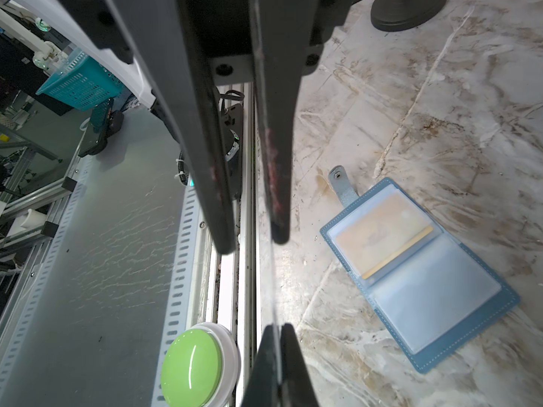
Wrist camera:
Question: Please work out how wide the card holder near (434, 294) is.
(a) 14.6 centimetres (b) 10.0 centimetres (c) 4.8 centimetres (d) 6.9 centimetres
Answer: (b) 10.0 centimetres

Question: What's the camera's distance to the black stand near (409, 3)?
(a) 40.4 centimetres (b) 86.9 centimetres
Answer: (a) 40.4 centimetres

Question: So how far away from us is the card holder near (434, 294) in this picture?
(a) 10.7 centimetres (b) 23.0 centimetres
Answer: (b) 23.0 centimetres

